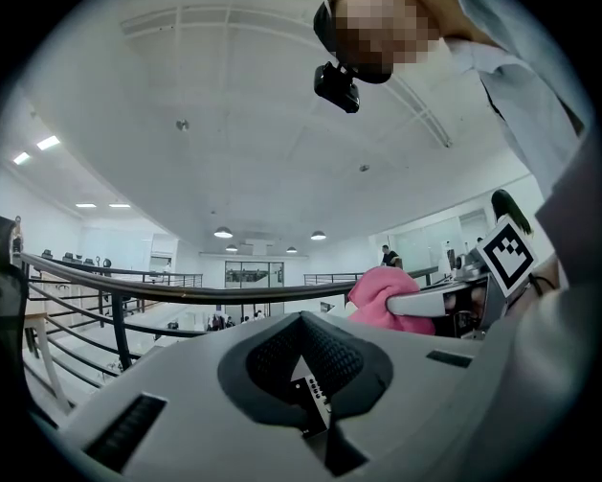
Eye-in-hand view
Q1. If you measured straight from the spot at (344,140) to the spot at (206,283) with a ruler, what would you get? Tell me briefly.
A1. Approximately 738cm.

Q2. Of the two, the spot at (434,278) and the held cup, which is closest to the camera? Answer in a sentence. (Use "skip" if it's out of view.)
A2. skip

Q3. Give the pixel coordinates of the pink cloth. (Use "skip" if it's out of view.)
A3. (384,299)

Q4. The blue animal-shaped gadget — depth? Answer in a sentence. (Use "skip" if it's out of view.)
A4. skip

